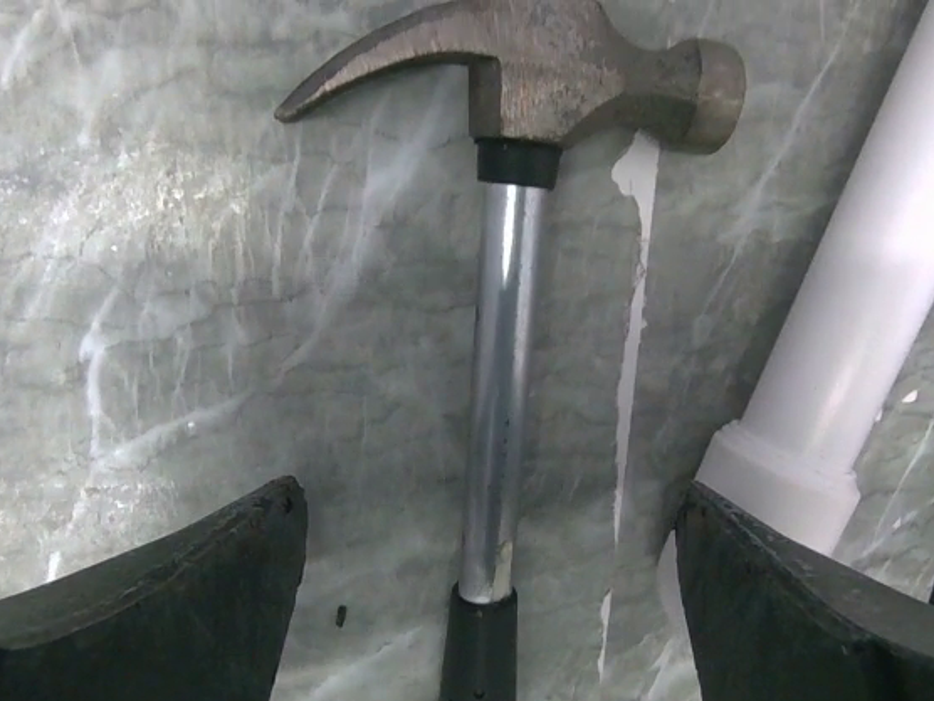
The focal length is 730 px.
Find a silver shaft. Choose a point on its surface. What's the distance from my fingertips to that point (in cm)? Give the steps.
Where the fingertips would meet: at (489, 493), depth ~ 14.9 cm
Silver shaft: at (513, 210), depth ~ 13.2 cm
Forward = object depth - fingertip depth = 13.2 - 14.9 = -1.7 cm
Right of the fingertips ~ 0.5 cm
Down from the fingertips ~ -5.3 cm
Straight-line distance = sqrt(forward**2 + right**2 + down**2) = sqrt((-1.7)**2 + 0.5**2 + (-5.3)**2) = 5.6 cm
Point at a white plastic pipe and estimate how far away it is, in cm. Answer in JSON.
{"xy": [780, 458], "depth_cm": 15.3}
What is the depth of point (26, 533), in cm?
14.1
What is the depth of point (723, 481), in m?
0.161
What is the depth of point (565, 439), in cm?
16.4
